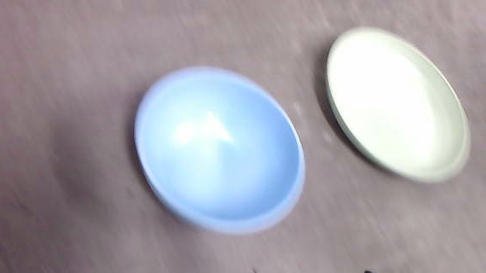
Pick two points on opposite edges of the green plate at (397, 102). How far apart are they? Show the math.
Actual size ≈ 21.5 cm
Edge pixels: (332, 43), (459, 170)
Apparent size = √((459 − 332)² + (170 − 43)²) = 180 px
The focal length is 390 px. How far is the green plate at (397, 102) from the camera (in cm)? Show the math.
Distance from the camera = focal length × actual size ÷ apparent size = 390 × 21.5 ÷ 180 = 46.6 cm
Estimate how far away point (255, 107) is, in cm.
36.1
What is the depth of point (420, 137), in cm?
48.8
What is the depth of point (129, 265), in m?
0.302
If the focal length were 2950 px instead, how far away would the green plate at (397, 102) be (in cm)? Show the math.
Distance from the camera = focal length × actual size ÷ apparent size = 2950 × 21.5 ÷ 180 = 352.4 cm
